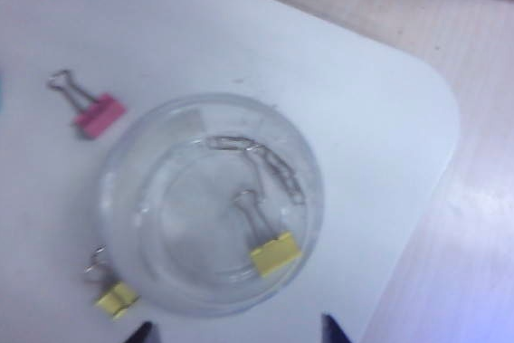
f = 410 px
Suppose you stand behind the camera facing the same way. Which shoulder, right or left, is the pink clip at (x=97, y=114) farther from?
right
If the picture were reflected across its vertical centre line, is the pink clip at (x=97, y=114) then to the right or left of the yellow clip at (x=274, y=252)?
right
